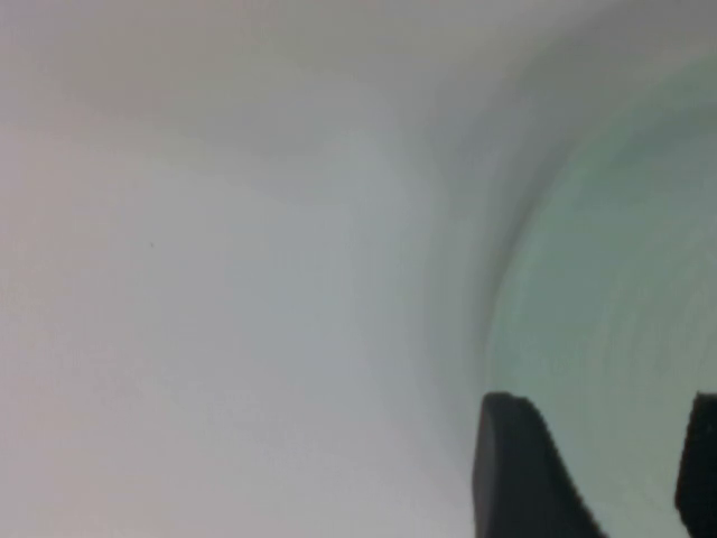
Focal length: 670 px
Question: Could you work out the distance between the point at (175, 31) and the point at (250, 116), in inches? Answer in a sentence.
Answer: Measured point to point, the point at (175, 31) and the point at (250, 116) are 1.1 inches apart.

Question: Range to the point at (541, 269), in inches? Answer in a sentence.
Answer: Looking through the camera, the point at (541, 269) is about 7.4 inches away.

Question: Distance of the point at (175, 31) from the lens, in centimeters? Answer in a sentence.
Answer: From the lens, the point at (175, 31) is about 17.3 centimeters away.

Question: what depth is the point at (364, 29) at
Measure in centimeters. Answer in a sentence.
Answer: The distance between the lens and the point at (364, 29) is 18.0 centimeters.

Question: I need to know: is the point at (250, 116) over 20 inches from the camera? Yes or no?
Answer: No

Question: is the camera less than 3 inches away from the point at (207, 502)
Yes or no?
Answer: No

